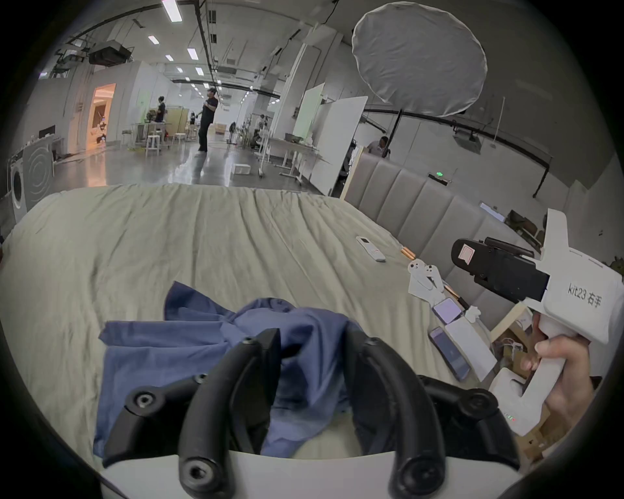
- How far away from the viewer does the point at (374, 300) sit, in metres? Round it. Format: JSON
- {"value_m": 0.44}
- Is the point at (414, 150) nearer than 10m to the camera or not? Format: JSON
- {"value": true}
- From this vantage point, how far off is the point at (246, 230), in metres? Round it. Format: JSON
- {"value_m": 0.52}
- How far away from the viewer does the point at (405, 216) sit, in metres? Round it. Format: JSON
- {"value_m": 0.82}
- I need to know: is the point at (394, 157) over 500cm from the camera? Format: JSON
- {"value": true}
